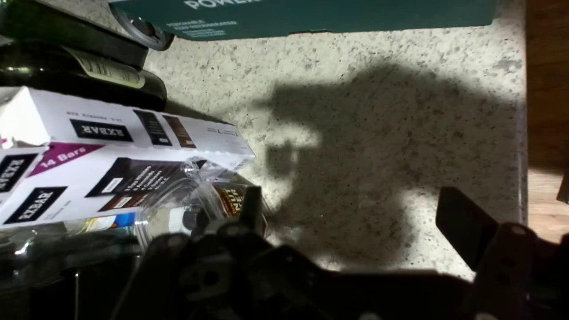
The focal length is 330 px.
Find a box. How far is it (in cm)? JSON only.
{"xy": [196, 19], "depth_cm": 41.3}
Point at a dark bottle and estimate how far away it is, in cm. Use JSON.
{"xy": [44, 66], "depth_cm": 38.9}
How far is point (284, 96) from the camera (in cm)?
44.9
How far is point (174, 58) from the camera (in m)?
0.543
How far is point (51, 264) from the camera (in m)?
0.449
